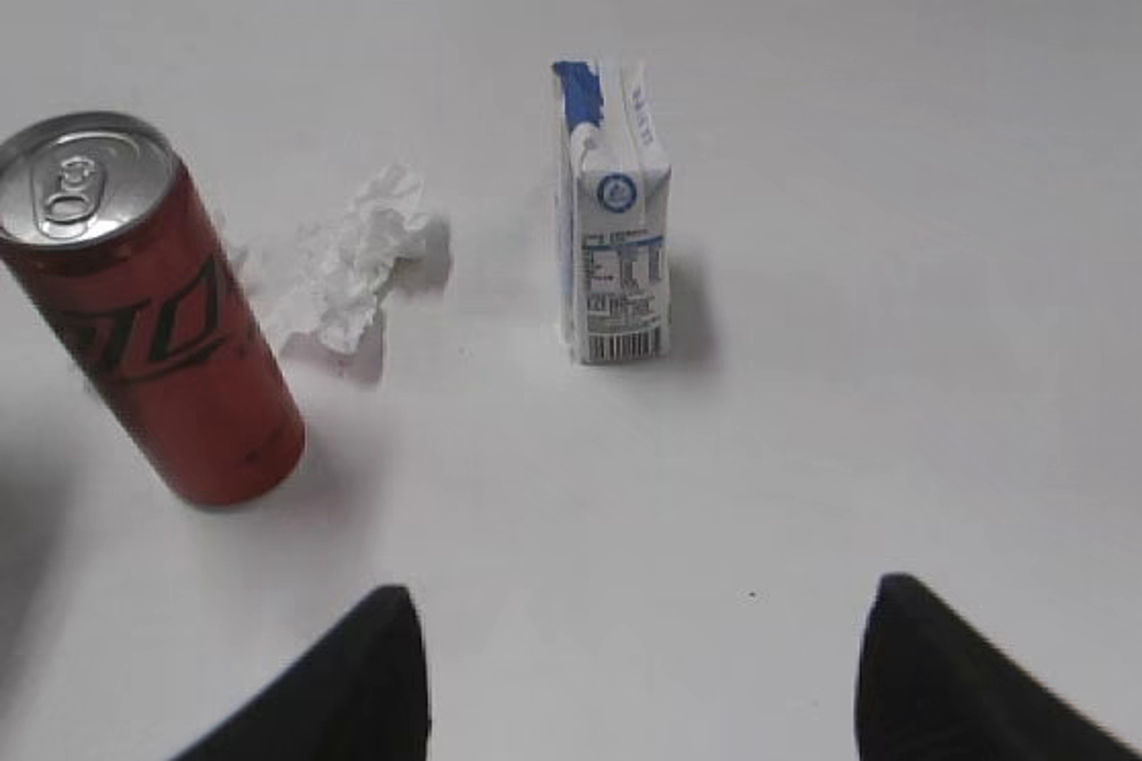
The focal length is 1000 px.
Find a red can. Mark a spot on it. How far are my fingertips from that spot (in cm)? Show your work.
Where the fingertips would meet: at (649, 664), depth ≈ 12.1 cm
Red can: at (158, 320), depth ≈ 29.6 cm
Ahead = object depth − fingertip depth = 29.6 − 12.1 = 17.5 cm
Right of the fingertips ≈ -14.5 cm
Down from the fingertips ≈ -6.4 cm
Total distance = √(ahead² + right² + down²) = √(17.5² + (-14.5)² + (-6.4)²) = 23.6 cm
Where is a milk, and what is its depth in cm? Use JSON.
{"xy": [612, 211], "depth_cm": 35.2}
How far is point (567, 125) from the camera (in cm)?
35.0
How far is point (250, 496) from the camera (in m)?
0.38
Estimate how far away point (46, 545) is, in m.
0.37
